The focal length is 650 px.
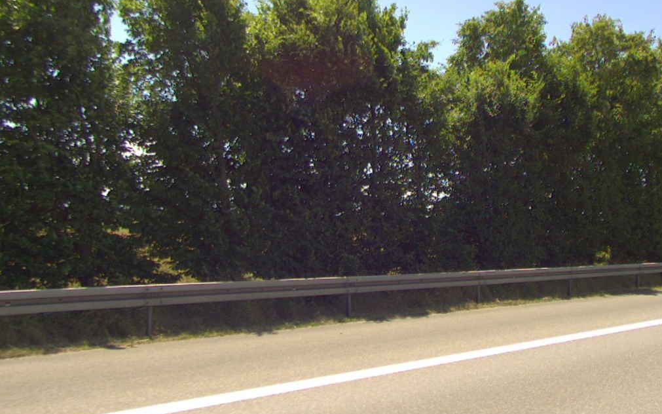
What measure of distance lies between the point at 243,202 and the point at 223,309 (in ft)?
7.58

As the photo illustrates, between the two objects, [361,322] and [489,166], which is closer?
[361,322]

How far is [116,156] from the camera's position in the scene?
483 inches

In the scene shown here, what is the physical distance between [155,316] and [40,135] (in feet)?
11.8

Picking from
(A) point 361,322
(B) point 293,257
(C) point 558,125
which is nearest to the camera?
(A) point 361,322

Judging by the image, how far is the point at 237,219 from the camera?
13.7 m

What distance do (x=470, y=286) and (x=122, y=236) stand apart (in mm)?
9292

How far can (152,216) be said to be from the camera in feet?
44.8

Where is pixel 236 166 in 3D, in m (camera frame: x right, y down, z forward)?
(-2.14, -0.87, 14.83)

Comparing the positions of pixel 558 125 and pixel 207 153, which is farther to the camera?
pixel 558 125

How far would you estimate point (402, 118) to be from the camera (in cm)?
1695

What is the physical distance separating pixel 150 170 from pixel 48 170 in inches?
83.3

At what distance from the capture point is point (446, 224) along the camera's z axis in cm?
1814

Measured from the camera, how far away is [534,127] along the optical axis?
20066 mm

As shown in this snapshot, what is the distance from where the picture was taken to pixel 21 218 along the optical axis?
11.4 metres

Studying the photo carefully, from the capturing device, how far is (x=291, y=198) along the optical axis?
1511 cm

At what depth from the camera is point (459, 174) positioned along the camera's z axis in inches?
712

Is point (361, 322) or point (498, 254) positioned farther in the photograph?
point (498, 254)

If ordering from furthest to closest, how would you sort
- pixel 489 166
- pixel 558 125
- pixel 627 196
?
pixel 627 196, pixel 558 125, pixel 489 166

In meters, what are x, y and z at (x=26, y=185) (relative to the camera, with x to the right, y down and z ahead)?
(-5.77, -0.38, 12.40)

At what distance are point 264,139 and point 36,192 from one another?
4.84 m

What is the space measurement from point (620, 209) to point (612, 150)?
7.80ft

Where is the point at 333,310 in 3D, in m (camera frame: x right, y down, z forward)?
(0.06, 2.23, 14.45)
